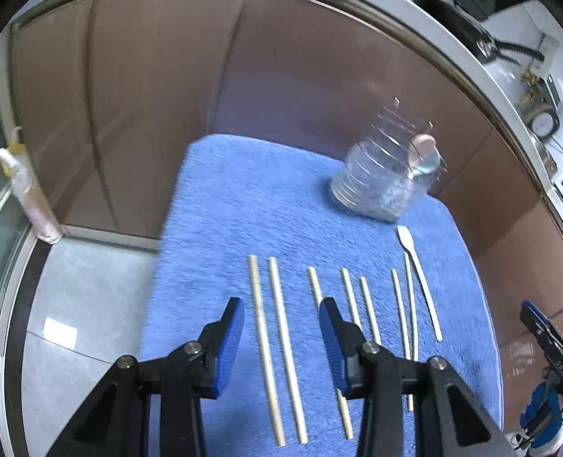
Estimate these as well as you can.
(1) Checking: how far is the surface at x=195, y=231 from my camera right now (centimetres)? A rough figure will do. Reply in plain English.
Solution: Roughly 24 cm from the viewpoint.
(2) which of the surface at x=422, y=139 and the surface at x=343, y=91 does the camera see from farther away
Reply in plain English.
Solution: The more distant is the surface at x=343, y=91.
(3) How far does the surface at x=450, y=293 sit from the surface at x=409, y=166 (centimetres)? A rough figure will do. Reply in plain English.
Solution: The distance is about 22 cm.
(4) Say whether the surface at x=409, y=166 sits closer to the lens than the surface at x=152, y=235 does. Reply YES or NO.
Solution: YES
